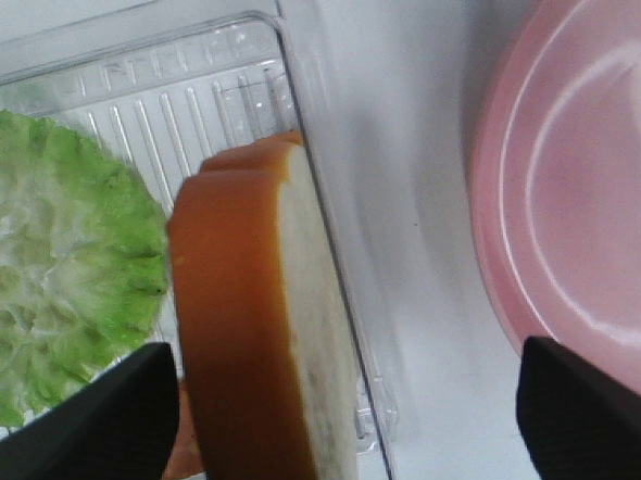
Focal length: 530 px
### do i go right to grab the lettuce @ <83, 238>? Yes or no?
no

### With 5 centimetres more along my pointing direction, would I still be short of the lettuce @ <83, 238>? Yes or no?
yes

